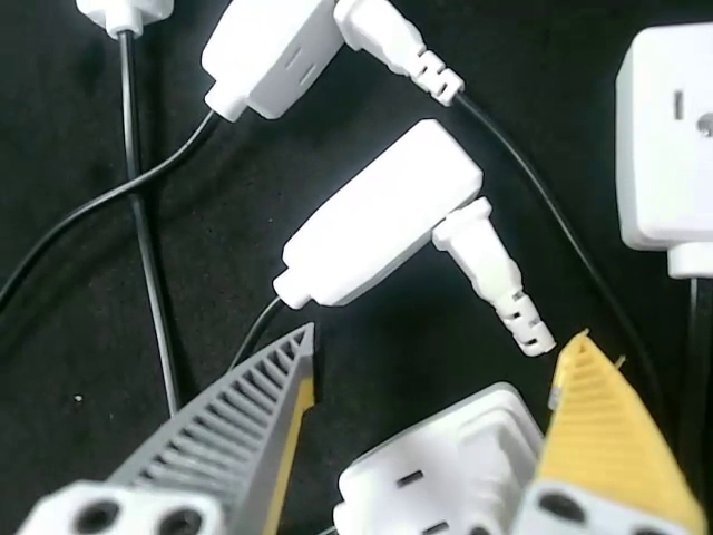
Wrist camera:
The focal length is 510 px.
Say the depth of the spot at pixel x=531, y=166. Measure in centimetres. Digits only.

13.2

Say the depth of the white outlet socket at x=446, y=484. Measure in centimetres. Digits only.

11.2

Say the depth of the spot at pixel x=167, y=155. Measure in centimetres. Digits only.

16.4

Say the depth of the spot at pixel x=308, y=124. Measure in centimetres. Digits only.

15.1

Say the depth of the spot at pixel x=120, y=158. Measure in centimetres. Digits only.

16.9

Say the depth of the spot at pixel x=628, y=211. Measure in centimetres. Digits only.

11.7

